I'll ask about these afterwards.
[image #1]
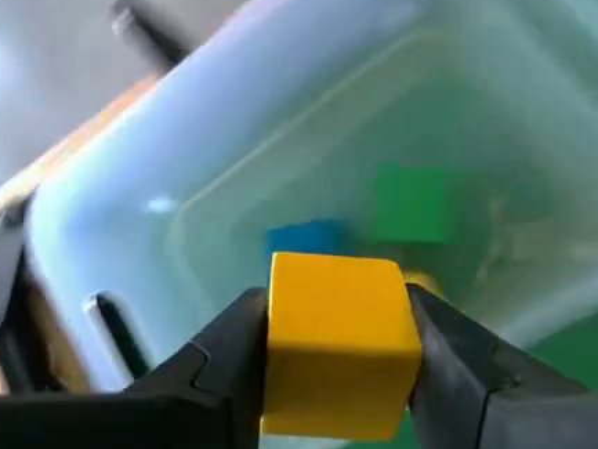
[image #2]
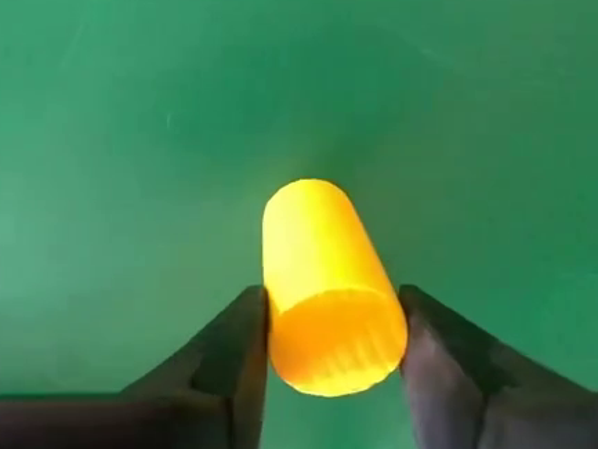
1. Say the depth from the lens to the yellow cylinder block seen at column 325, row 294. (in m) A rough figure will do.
Approximately 0.09 m
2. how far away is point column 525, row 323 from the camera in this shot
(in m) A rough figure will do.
Approximately 0.18 m
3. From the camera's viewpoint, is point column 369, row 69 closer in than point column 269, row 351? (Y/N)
N
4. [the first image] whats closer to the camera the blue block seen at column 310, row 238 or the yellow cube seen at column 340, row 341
The yellow cube
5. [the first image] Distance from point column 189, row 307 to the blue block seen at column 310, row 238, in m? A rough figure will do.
Approximately 0.08 m
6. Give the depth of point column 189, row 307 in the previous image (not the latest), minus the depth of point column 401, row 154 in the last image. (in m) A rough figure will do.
0.09 m
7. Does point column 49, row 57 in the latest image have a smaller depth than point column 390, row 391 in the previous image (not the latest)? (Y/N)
N
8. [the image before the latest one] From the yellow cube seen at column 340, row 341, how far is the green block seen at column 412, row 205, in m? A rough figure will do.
Approximately 0.12 m
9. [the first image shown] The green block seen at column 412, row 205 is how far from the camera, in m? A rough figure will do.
Approximately 0.20 m
